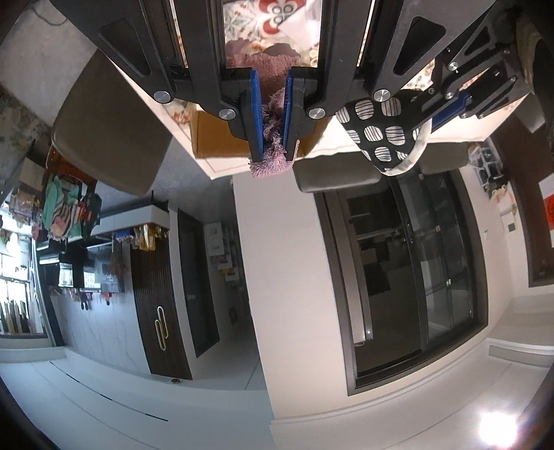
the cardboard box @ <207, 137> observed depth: 389 millimeters
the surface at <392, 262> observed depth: 3318 millimeters
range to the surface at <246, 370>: 2160 millimeters
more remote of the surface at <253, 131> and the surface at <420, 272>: The surface at <420, 272>
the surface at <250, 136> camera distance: 103 millimeters
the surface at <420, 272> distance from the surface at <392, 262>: 2196 millimeters
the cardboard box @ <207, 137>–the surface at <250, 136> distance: 329 millimeters
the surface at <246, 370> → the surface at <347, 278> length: 1912 millimeters
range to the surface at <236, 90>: 75 millimeters
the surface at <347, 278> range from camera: 1474 millimeters
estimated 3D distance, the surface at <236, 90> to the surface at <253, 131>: 26 millimeters
